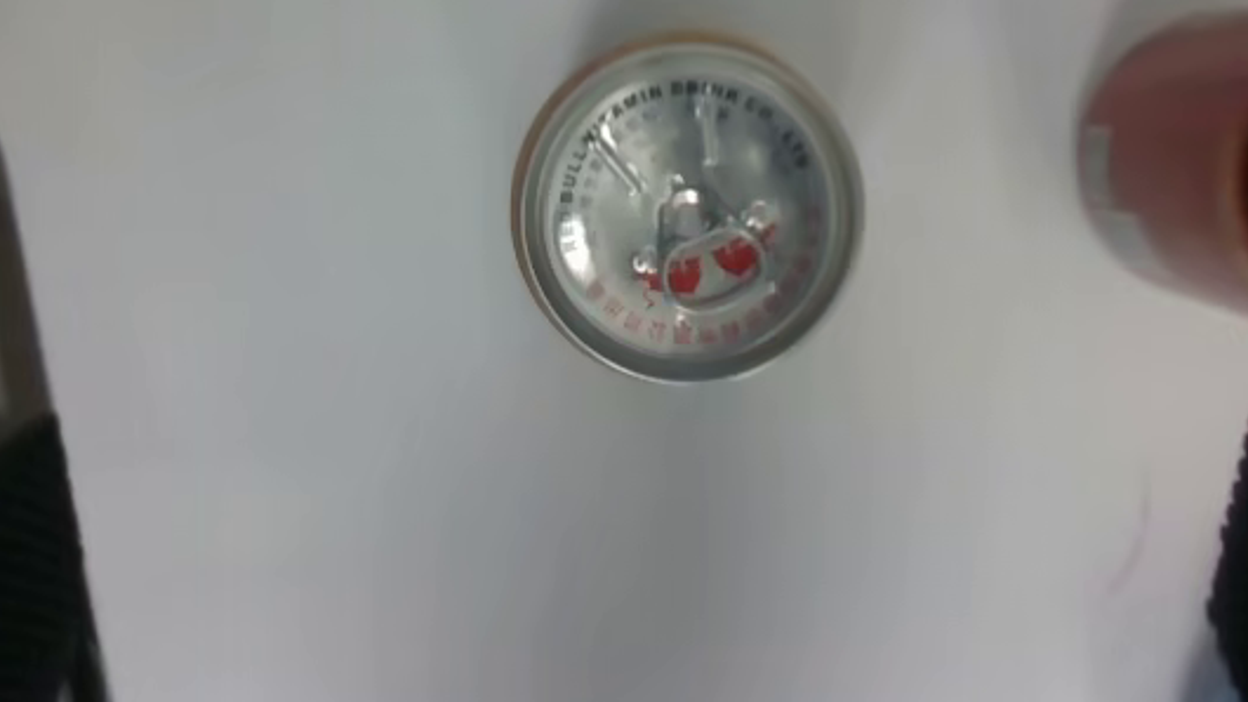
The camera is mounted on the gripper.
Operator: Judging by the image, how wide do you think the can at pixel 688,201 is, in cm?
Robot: 5.9 centimeters.
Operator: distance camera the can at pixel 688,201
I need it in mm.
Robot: 242 millimeters.
